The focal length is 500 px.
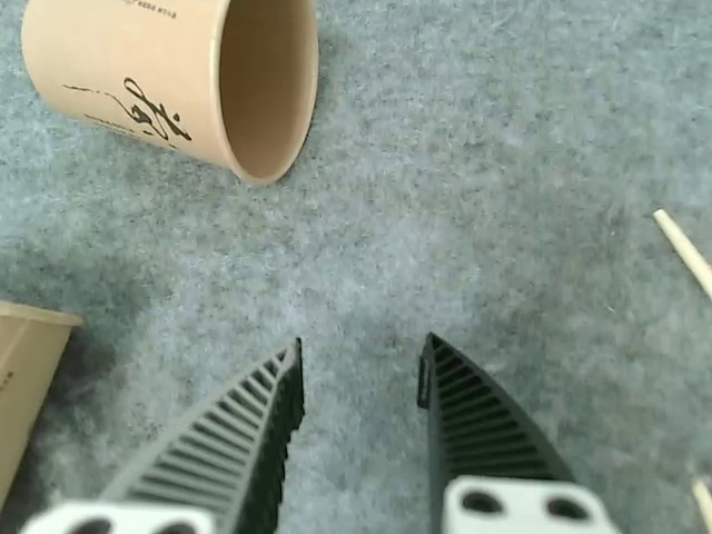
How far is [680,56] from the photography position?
0.210 m

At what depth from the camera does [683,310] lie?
0.175 m

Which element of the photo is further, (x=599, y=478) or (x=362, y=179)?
(x=362, y=179)

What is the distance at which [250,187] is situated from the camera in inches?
7.83

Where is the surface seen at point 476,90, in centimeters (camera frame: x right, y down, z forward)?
(5.0, -7.4, 20.9)

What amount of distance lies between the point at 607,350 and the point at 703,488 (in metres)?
0.049

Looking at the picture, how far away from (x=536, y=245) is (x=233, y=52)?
14.3 centimetres

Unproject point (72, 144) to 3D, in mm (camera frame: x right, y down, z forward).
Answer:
(-117, -52, 210)

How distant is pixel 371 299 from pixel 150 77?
101 millimetres

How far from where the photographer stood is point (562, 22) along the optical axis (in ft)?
0.714

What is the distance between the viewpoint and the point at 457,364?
0.120 m

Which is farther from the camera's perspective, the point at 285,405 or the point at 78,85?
the point at 78,85

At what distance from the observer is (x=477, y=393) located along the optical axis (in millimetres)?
108

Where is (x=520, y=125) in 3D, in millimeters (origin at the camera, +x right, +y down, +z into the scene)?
(66, -57, 203)

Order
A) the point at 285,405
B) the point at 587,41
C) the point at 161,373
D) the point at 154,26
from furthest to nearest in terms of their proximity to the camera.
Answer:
the point at 587,41 → the point at 161,373 → the point at 154,26 → the point at 285,405

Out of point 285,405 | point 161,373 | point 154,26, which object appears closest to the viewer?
point 285,405

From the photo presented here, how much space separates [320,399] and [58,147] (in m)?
0.152

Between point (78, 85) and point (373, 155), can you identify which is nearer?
point (78, 85)

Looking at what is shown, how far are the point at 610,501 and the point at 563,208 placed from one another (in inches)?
3.96

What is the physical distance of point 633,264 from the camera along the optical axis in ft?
0.595

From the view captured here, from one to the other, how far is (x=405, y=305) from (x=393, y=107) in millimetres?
85

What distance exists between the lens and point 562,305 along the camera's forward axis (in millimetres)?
178

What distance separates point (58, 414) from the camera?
173mm
